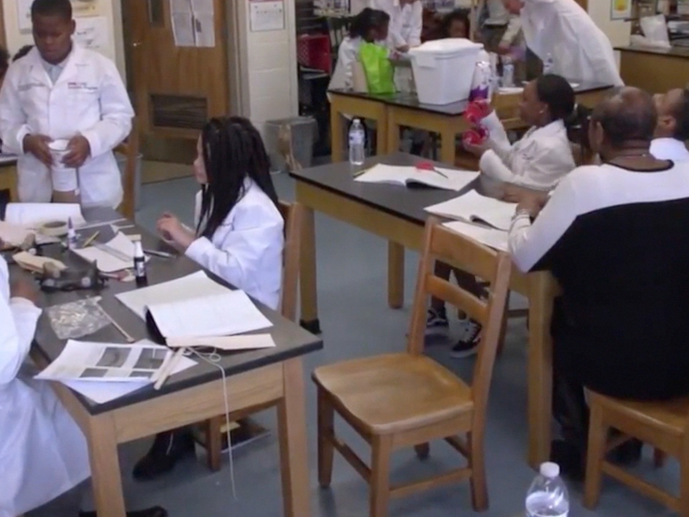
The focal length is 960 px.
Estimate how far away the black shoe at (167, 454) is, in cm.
279.1
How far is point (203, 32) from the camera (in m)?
6.395
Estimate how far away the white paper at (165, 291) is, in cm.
239.1
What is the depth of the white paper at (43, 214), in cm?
305.3
